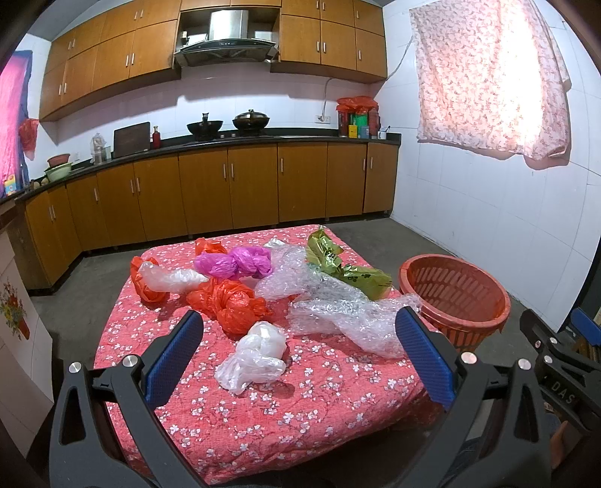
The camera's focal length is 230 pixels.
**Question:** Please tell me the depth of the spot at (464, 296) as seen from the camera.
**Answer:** About 49.2 cm.

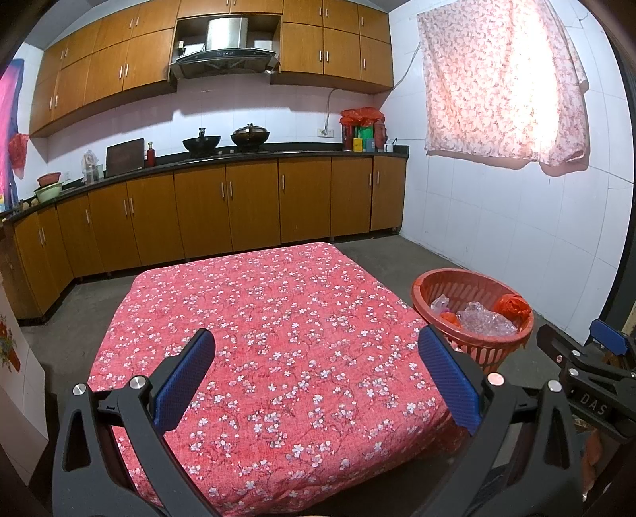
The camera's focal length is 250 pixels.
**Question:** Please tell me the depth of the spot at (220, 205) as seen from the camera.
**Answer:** About 160.1 cm.

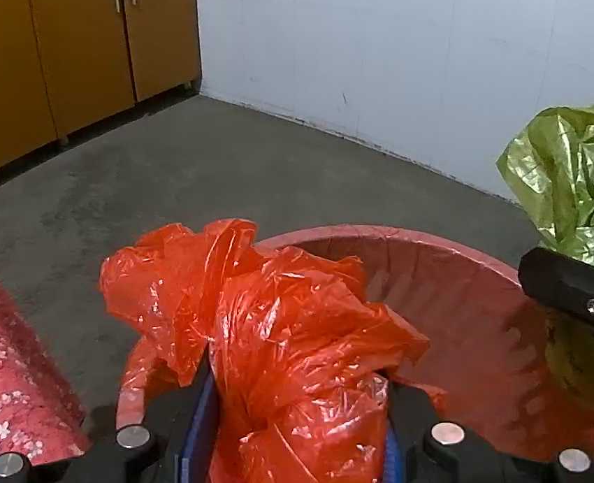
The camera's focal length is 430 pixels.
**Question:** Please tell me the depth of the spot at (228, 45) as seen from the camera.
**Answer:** About 166.3 cm.

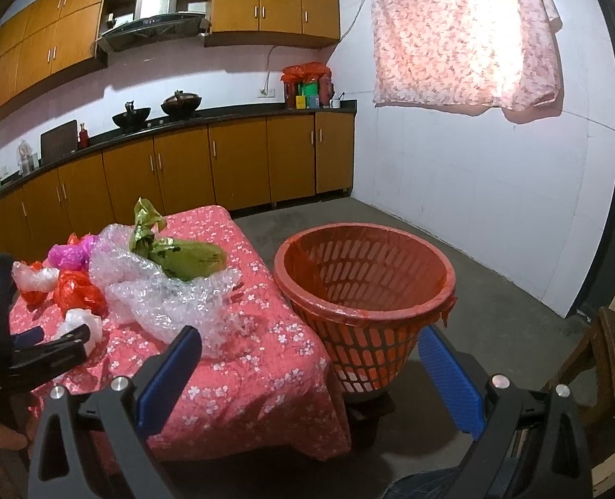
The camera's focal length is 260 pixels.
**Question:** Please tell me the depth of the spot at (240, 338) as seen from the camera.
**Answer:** About 25.1 cm.

